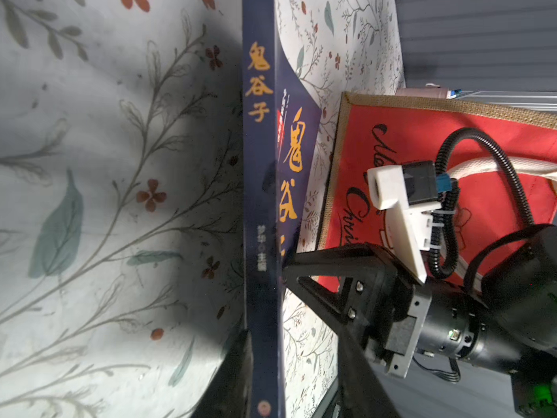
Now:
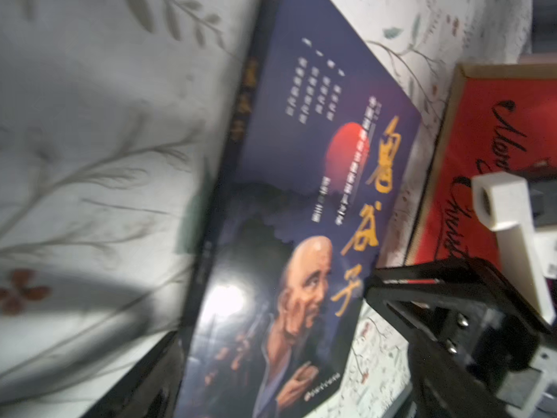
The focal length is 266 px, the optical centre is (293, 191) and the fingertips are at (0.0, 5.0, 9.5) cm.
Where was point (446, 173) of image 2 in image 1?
[342, 181]
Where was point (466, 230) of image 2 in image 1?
[359, 233]
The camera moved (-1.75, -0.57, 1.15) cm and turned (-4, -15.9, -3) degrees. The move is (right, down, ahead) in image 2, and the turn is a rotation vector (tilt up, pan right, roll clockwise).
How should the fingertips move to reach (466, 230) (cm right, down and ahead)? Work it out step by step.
Same point in image 1: (359, 233)
Lens distortion: small
Without the rotation = (359, 233) rotated by (4, 15.9, 3) degrees = (442, 224)
Parallax in x = 442 - 466 = -24 px
Pixels from centre = 442 - 293 = 149 px
Depth = (focal length · move right - pixels from centre · move ahead) / parallax = (266 · (-1.75) - 149 · 1.15) / (-24) = (-465.5 - 171.35) / (-24) = -636.85 / (-24) = 26.5 cm
Right of the camera ≈ 17.3 cm
Down from the camera ≈ 3.6 cm
From the fingertips = (right, down, depth) - fingertips = (17.3, 3.6, 26.5) - (0.0, 5.0, 9.5) = (17.3, -1.4, 17.0) cm
Would closing now pinch that exact spot? no
